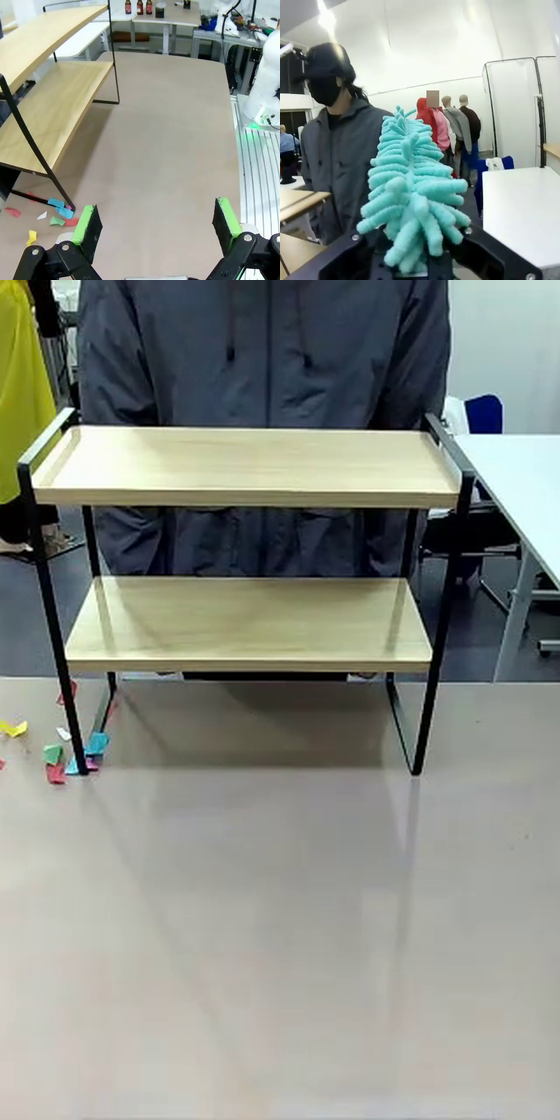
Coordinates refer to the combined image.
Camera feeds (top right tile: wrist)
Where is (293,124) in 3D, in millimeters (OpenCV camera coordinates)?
(-4276, -555, 6197)

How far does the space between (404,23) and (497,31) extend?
2.593 meters

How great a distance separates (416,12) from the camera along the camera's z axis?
518.2 centimetres

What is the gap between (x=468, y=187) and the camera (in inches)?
129.48

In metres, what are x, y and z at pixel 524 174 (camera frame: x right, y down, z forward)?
(0.778, 0.244, 1.410)

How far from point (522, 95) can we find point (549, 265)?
301.5 centimetres

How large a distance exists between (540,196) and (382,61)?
5362mm

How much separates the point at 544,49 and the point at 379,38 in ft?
14.420

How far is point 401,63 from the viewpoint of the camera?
5.398 meters

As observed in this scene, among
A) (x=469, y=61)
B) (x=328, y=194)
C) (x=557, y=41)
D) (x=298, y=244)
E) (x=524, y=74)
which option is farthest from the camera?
(x=469, y=61)

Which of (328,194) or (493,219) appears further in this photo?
(493,219)

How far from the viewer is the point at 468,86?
5.247 meters

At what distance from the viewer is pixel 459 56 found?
5195mm

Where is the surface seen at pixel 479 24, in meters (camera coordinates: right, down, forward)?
(1.696, -3.157, 5.033)

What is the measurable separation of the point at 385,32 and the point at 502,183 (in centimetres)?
546.4

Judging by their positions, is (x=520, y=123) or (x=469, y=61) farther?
(x=469, y=61)

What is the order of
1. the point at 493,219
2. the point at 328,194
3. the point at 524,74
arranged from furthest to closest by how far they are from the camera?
1. the point at 524,74
2. the point at 493,219
3. the point at 328,194

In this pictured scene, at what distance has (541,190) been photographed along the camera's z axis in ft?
3.531

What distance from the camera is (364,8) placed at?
17.144ft

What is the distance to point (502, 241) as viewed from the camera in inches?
27.29

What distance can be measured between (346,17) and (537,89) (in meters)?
5.516

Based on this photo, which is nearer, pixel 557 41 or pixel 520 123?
pixel 557 41

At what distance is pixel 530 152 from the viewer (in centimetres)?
304.1
